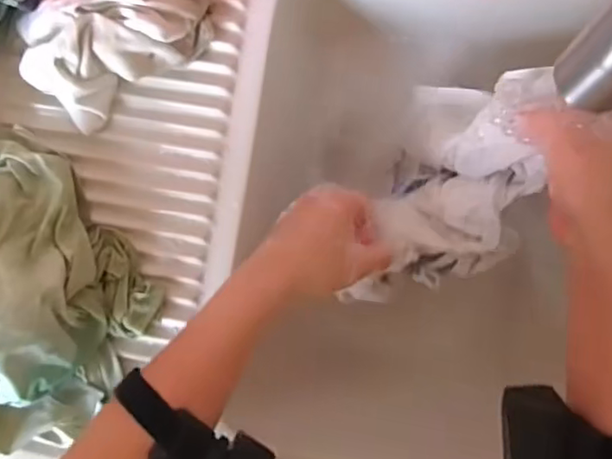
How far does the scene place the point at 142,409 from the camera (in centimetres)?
36.6

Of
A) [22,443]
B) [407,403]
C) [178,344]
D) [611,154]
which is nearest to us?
[611,154]

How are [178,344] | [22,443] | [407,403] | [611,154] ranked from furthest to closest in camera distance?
[407,403]
[22,443]
[178,344]
[611,154]

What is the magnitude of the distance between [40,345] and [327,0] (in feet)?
1.303

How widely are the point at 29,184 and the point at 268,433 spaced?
31.7 cm

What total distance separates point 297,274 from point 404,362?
25.1 cm

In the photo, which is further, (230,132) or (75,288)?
(230,132)

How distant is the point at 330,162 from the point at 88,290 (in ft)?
0.943

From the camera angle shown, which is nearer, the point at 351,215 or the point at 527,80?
the point at 527,80

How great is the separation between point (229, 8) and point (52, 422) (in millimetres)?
350

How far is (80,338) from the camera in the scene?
1.414ft

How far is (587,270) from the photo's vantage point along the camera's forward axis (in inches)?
14.08

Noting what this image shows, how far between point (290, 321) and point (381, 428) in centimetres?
13.4

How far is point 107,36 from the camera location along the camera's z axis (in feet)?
1.354

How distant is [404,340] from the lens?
60.6 centimetres

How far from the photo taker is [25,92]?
0.466 metres

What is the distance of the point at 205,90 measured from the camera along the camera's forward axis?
1.509ft

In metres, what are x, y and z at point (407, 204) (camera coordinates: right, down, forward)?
(0.077, -0.020, 0.479)

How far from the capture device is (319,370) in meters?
0.597

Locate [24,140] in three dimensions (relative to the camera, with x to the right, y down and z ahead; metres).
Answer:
(-0.228, -0.072, 0.457)

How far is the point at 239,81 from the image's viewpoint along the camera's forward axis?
18.15 inches

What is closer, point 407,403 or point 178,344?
point 178,344

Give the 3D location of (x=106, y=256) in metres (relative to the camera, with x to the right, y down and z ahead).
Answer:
(-0.155, 0.020, 0.443)
